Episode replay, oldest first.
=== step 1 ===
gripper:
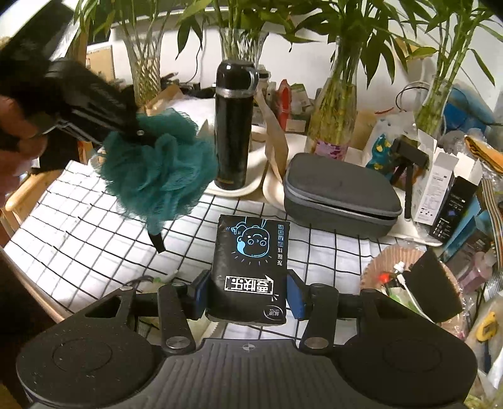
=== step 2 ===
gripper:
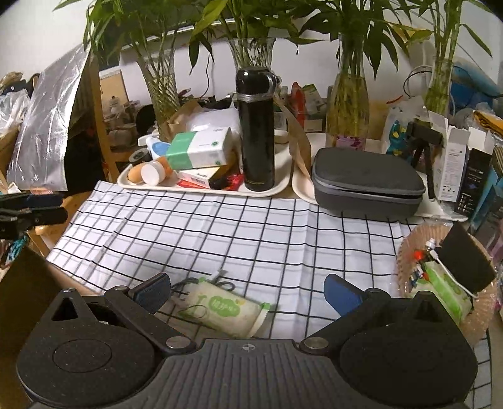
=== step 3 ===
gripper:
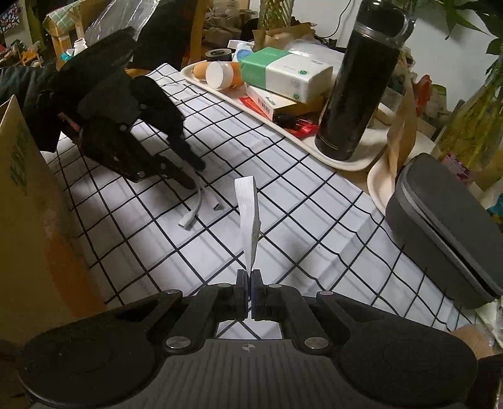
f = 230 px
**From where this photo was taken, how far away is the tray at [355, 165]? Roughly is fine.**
0.30 meters

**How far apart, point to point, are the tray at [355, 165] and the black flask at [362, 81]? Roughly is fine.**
0.12 meters

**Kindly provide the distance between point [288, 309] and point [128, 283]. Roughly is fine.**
0.19 meters

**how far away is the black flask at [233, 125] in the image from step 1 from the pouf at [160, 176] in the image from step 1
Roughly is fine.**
0.21 meters

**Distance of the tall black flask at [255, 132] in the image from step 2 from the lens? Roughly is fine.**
0.39 meters

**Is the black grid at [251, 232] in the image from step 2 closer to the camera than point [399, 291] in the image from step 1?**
No

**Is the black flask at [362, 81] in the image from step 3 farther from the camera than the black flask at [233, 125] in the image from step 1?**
No

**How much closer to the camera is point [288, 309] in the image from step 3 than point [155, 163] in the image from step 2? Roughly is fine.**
0.40 meters

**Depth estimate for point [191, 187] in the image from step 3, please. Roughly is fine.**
0.27 meters

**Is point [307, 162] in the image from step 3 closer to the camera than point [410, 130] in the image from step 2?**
Yes

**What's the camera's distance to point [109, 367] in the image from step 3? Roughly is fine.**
0.04 meters

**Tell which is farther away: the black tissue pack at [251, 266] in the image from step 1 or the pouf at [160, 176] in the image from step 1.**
The pouf

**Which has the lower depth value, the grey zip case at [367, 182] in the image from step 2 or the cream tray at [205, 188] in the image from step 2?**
The grey zip case

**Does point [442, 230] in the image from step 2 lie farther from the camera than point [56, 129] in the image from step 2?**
No

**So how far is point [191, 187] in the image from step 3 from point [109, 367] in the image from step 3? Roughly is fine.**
0.25 meters

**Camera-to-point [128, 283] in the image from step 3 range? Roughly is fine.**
0.21 meters

